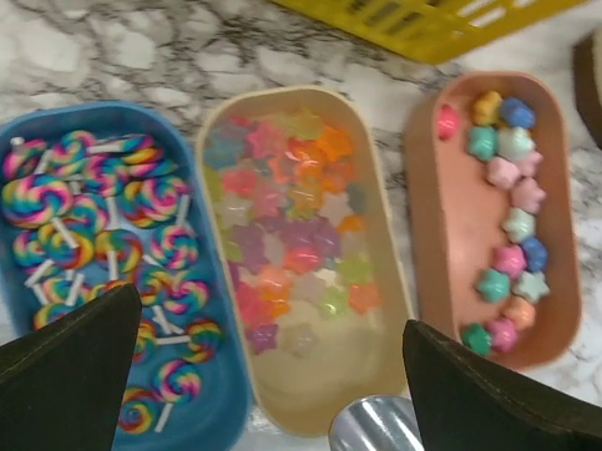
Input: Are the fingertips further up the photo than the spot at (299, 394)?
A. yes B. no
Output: A
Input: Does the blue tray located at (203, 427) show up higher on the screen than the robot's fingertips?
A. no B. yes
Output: A
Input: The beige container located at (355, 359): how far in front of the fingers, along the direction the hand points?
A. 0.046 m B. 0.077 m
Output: B
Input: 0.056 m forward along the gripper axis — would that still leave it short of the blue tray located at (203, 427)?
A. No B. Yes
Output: A
